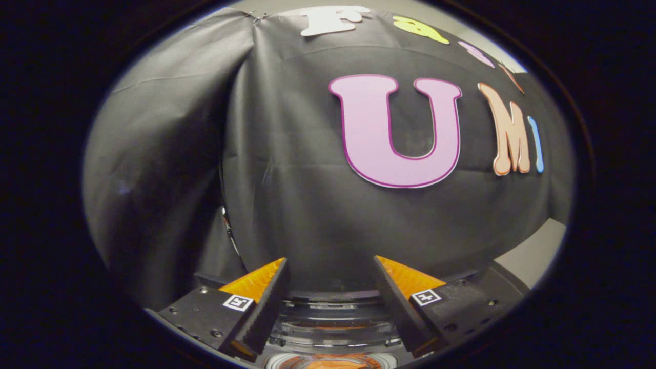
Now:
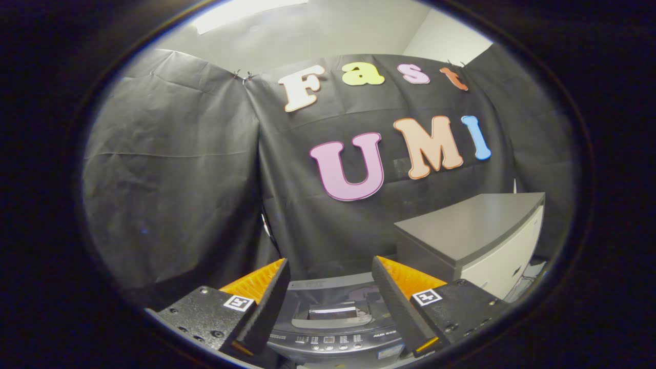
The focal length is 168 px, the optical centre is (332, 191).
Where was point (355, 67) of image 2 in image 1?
[410, 22]
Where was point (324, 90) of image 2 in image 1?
[367, 24]
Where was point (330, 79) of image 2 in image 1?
[376, 19]
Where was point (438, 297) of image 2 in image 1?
on the gripper
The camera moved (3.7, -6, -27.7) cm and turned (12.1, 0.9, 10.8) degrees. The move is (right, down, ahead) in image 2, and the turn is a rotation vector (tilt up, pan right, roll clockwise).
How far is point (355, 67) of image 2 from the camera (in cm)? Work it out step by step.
In image 1: (410, 22)
Lens distortion: too large to triangulate
Depth ≈ 65.6 cm
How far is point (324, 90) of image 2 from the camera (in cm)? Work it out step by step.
In image 1: (367, 24)
Lens distortion: too large to triangulate
Depth ≈ 64.5 cm
